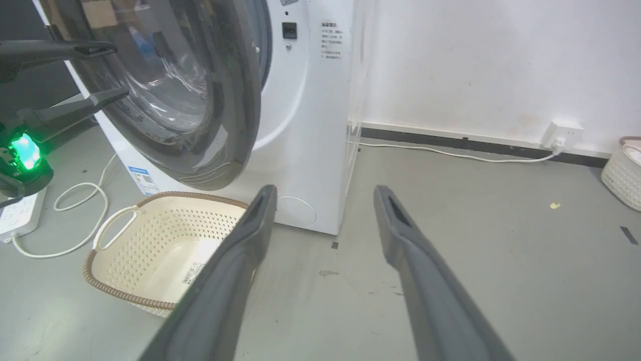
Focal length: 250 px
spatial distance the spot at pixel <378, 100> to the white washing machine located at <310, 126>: 58 cm
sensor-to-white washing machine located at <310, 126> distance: 43 cm
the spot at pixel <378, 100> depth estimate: 91 cm
